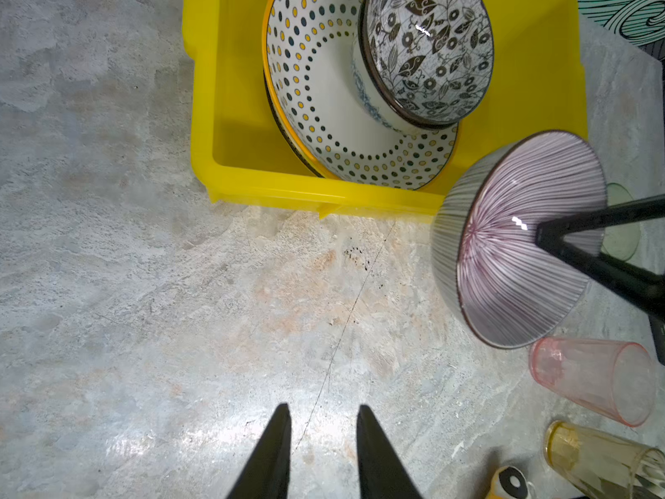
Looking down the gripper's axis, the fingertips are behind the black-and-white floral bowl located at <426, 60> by 24.6 cm.
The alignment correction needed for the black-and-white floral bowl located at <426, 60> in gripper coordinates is 10.0 cm to the right and 12.3 cm up.
